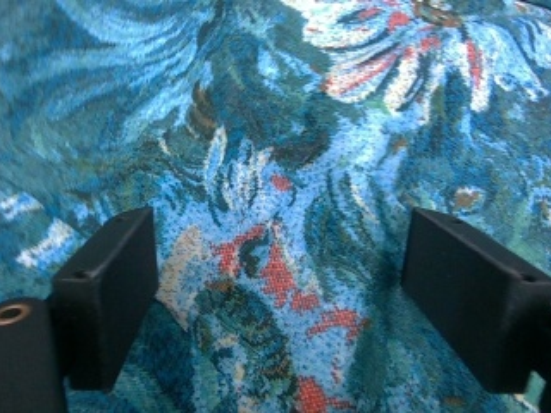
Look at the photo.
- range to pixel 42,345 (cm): 5.2
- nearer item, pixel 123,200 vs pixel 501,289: pixel 501,289
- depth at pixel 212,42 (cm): 13.0
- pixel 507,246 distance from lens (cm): 11.3
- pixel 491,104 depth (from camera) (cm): 12.9
